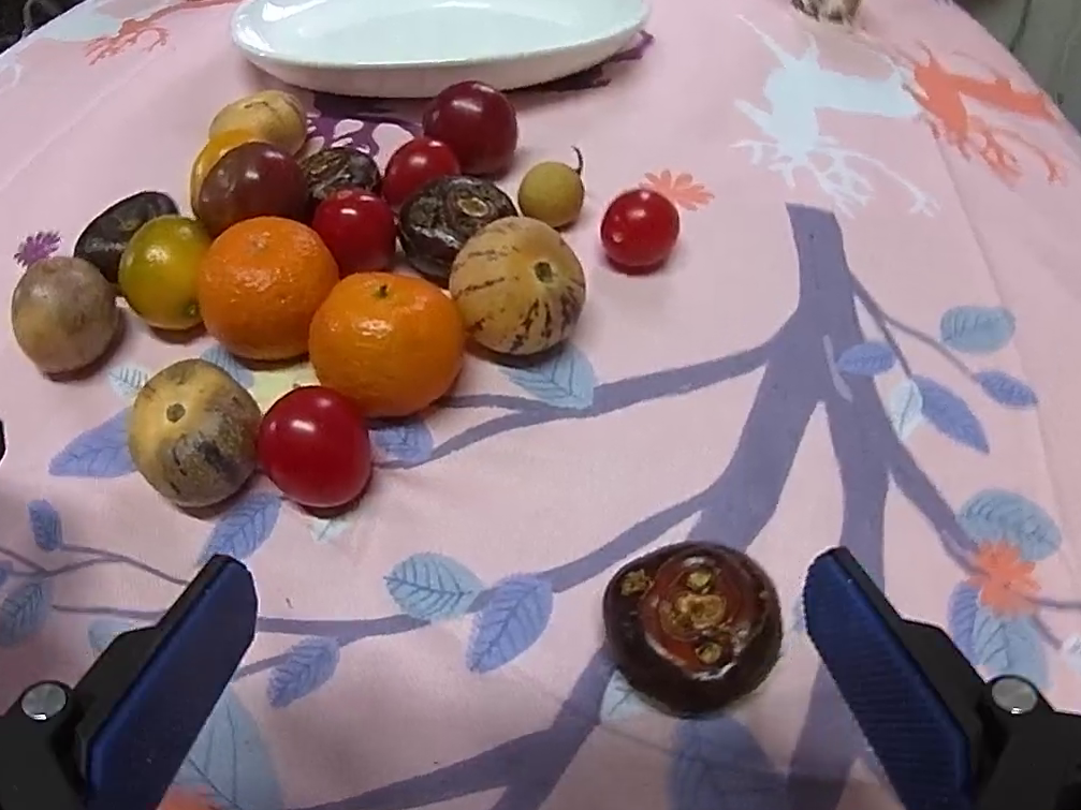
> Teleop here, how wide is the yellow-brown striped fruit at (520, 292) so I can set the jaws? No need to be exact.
4 cm
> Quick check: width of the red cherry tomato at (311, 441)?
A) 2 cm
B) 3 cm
B)
